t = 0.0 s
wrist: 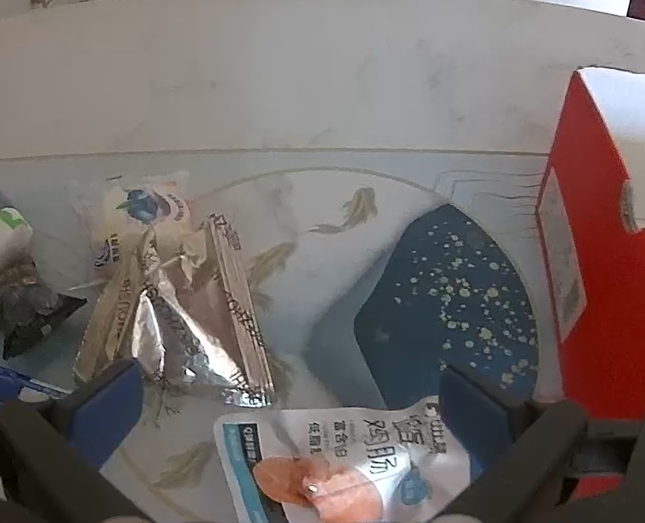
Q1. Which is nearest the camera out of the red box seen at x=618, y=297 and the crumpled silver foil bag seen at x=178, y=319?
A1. the red box

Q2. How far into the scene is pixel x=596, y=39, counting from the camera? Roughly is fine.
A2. 20 inches

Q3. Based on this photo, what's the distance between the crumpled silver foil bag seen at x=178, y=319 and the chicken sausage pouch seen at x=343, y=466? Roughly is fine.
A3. 4 inches

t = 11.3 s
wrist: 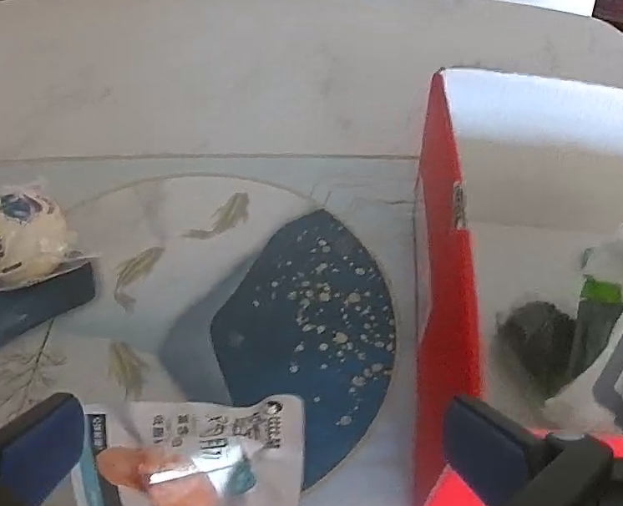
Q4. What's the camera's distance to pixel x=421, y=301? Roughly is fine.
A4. 13 inches

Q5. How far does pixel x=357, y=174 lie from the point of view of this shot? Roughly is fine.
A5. 17 inches

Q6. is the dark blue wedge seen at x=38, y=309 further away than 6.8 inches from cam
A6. yep

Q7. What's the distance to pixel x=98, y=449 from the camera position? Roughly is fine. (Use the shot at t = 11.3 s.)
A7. 11 inches

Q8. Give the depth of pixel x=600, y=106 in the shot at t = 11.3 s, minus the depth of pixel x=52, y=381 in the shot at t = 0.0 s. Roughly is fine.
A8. 2 inches

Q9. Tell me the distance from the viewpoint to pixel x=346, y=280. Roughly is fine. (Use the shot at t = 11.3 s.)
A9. 15 inches

